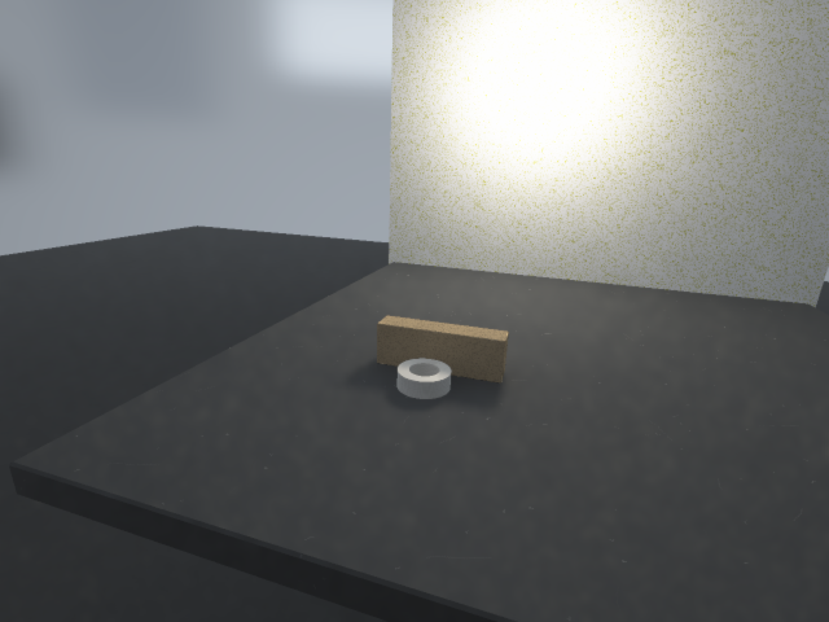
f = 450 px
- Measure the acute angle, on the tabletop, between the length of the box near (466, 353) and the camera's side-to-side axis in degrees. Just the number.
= 17
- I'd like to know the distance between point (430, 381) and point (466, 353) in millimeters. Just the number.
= 65
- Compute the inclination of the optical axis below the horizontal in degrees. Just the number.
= 18
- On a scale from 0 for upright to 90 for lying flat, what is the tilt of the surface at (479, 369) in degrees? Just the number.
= 0
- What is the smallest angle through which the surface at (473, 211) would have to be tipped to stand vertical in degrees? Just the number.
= 0
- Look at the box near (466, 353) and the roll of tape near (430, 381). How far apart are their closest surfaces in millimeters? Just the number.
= 7
